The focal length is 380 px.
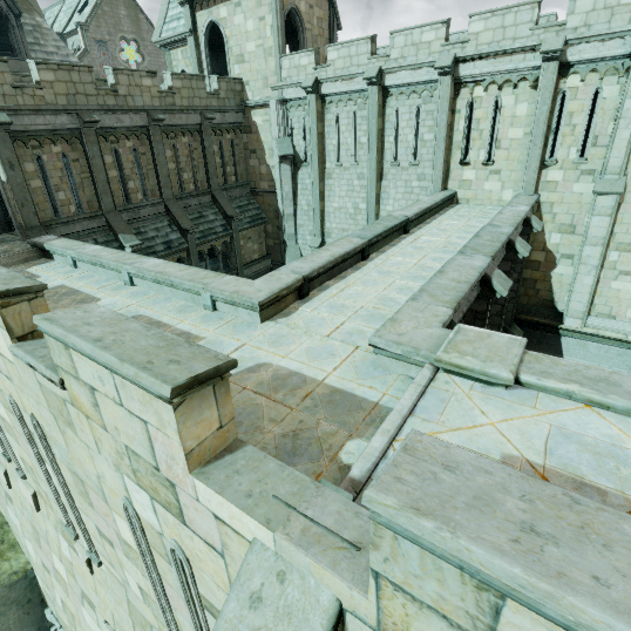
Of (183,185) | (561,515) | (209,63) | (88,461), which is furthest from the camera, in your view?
(209,63)

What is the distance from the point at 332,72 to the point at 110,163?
11.4 m

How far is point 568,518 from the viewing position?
1.82m

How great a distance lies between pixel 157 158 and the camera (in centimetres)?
1767

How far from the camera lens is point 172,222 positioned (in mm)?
18925

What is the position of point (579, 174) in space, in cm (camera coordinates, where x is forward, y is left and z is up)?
(1481, -1011, 545)

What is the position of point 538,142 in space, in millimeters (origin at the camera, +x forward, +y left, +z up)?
(14605, -8495, 6636)

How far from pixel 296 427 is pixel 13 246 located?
14.6 meters

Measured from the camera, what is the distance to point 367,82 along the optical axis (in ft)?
55.2

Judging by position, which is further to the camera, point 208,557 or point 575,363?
point 575,363

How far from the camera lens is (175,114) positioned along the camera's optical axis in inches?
706

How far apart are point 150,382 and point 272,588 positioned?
1.68m

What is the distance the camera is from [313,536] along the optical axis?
2.67 metres

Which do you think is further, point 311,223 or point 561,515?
point 311,223

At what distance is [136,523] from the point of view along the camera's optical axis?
459 centimetres

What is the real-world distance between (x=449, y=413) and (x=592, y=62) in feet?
50.6

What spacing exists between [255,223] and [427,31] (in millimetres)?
12734

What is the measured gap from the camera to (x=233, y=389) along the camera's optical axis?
574 cm

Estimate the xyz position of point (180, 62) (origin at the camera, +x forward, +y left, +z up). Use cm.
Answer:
(2281, 865, 1607)

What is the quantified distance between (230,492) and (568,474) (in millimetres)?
3243

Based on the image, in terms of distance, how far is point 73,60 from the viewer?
28605 mm

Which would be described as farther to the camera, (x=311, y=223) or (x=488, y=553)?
(x=311, y=223)

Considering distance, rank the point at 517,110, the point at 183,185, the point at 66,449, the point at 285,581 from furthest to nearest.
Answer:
the point at 183,185, the point at 517,110, the point at 66,449, the point at 285,581
